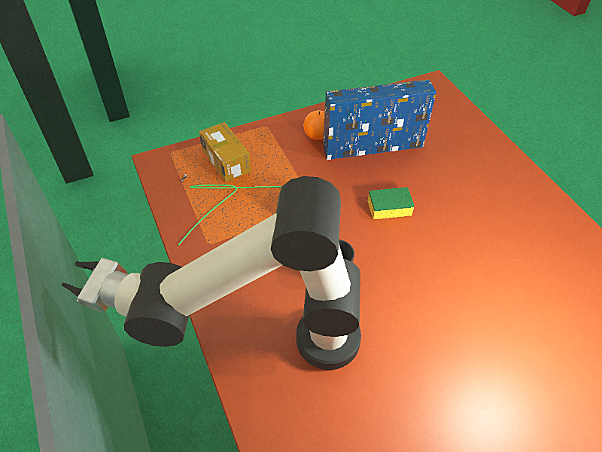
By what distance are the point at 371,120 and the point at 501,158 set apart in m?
0.38

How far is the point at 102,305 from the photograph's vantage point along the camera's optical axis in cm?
95.6

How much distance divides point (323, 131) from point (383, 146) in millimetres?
167

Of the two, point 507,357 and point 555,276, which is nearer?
point 507,357

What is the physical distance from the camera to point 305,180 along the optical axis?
32.39 inches

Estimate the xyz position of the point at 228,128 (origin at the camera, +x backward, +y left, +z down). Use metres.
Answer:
(-1.431, 0.192, -0.258)

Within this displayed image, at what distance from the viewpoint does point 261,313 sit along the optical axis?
3.791ft

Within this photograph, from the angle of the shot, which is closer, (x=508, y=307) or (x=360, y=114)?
(x=508, y=307)

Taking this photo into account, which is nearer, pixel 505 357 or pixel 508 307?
pixel 505 357

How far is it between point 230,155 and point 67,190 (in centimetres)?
157.5

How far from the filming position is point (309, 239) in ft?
2.54

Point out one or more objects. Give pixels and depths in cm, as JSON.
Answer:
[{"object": "box", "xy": [377, 118], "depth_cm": 137.9}]

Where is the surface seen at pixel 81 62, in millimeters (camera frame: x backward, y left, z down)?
(-3293, 1334, -996)

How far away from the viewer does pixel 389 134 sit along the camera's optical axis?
1430 millimetres

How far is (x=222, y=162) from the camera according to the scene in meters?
1.35

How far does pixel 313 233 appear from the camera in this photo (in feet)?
2.50

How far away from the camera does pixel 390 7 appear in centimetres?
373.7

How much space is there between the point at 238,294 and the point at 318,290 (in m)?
0.33
